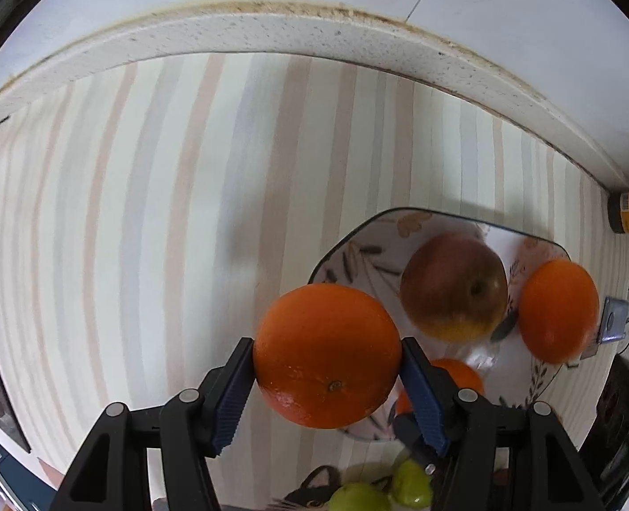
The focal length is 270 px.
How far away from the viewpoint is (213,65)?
6.20 inches

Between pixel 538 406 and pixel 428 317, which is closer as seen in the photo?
pixel 538 406

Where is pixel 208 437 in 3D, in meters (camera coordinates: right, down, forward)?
(-0.030, 0.050, 0.059)

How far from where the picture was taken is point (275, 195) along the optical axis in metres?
0.168

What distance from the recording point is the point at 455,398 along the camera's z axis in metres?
0.068

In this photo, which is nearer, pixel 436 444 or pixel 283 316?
pixel 436 444

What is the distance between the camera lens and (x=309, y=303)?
0.100 m

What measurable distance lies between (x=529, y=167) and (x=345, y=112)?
0.607 ft

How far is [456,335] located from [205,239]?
15.9cm

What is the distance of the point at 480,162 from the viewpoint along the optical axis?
18.3cm

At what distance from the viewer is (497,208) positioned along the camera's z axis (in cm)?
18.6

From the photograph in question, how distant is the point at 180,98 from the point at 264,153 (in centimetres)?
8.3

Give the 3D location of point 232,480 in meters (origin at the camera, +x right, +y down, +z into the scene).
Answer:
(-0.076, 0.195, 0.169)

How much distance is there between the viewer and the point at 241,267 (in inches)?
6.56

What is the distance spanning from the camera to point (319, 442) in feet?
0.578

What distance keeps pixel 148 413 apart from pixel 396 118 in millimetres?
218

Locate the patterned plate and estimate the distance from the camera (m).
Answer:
[346,252], 0.148 m

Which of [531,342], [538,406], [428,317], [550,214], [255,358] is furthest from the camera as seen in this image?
[550,214]
